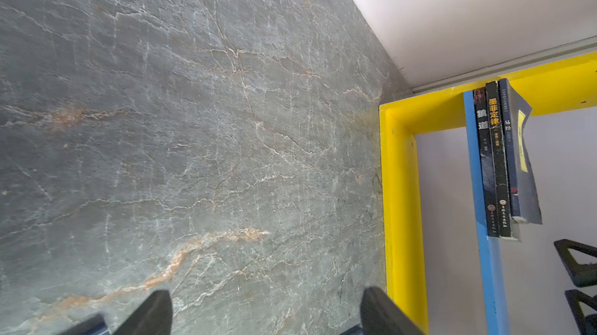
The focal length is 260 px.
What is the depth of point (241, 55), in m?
0.255
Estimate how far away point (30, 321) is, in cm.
13.0
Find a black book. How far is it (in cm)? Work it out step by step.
Location: (516, 108)
Edge pixels: (514, 89), (527, 222)
Size in the image = √((527 − 514)² + (222 − 89)²) = 134 px
Real size ≈ 18.3 cm
Depth = focal length × real size / size in the image = 260 × 18.3 / 134 = 35.5 cm
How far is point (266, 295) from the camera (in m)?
0.245
